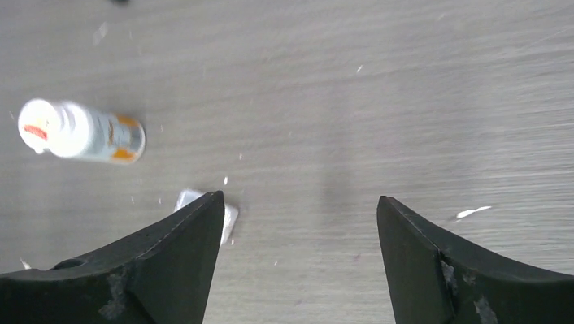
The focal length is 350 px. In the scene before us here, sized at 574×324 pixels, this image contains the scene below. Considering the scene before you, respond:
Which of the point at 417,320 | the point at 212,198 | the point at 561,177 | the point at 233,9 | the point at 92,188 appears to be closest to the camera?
the point at 417,320

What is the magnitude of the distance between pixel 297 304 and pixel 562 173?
257mm

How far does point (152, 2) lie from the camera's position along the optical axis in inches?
15.95

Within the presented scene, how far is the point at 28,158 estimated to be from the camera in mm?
441

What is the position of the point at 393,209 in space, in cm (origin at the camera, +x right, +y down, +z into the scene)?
(3.8, 1.7, 12.3)

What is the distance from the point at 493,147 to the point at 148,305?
300 mm

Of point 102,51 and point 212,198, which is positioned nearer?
point 212,198

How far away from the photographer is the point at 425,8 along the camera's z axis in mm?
318

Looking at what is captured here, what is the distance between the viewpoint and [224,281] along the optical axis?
1.167 ft

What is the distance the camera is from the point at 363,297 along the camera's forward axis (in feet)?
1.03

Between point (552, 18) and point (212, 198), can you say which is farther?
point (552, 18)

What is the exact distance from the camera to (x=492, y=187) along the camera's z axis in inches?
11.44

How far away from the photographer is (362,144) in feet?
1.07

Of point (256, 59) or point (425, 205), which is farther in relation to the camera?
point (256, 59)

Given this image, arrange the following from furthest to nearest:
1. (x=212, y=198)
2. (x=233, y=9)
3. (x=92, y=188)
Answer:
(x=92, y=188), (x=233, y=9), (x=212, y=198)

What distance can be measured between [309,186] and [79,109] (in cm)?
21.8

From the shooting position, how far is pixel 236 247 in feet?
1.16

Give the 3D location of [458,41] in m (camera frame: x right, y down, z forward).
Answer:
(0.155, -0.108, 0.307)

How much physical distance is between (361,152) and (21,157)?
41.2 centimetres

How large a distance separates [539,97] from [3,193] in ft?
1.95

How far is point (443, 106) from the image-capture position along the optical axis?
0.31 meters

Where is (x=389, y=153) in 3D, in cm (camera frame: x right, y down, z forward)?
(9.4, -0.8, 31.8)

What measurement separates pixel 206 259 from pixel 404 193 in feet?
0.74
